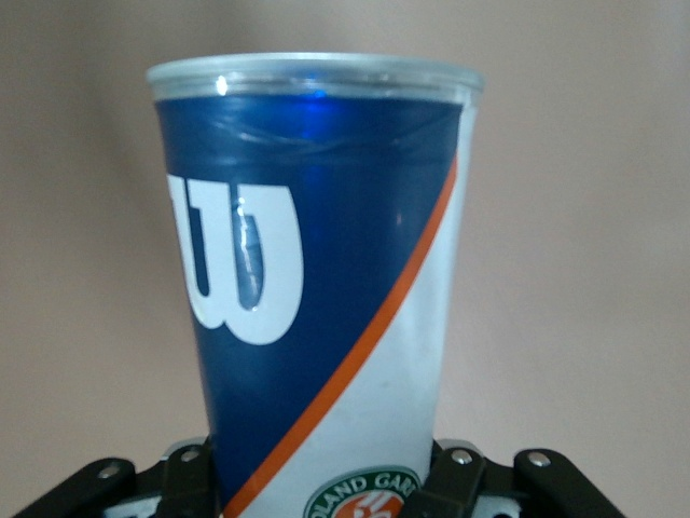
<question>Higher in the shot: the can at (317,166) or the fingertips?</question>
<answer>the can at (317,166)</answer>
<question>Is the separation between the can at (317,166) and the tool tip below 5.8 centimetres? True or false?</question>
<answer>false</answer>
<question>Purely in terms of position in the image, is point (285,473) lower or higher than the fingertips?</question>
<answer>lower</answer>
